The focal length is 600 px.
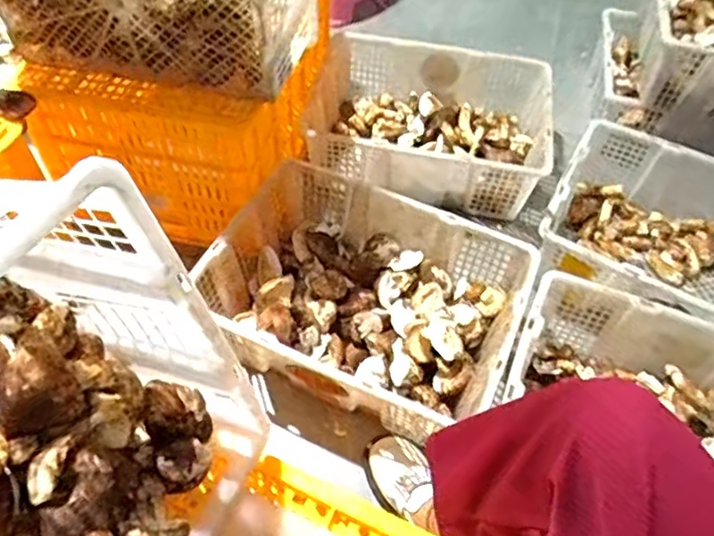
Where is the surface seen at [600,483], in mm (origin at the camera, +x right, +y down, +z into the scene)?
(191, 169, 469)

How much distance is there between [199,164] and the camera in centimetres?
96.4

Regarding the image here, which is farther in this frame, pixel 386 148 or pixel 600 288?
pixel 386 148

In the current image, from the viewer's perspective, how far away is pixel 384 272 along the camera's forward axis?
3.370 ft

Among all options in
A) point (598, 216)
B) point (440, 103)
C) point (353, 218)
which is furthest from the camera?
point (440, 103)

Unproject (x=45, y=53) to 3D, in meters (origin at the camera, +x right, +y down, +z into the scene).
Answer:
(-0.475, -0.327, 0.912)

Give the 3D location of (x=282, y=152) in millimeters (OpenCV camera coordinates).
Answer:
(-138, -214, 1108)

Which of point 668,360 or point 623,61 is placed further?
point 623,61

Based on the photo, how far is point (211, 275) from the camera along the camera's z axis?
92.5cm

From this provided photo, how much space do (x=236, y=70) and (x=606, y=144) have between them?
2.304 feet

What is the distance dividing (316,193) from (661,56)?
0.691 meters

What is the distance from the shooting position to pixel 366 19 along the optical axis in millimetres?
1646

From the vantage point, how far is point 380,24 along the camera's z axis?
165.2 centimetres

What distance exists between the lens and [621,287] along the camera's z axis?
0.927m

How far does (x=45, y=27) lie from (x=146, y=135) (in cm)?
19.8

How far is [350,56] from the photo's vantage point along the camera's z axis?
1.269 meters

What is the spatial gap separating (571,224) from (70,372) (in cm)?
96.9

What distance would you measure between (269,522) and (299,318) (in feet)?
1.456

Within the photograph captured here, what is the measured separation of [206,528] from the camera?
0.542 meters

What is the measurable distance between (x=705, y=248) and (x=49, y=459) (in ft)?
3.583

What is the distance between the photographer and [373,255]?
101.0cm

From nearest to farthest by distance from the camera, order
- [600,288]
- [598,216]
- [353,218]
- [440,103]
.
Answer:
[600,288] < [353,218] < [598,216] < [440,103]
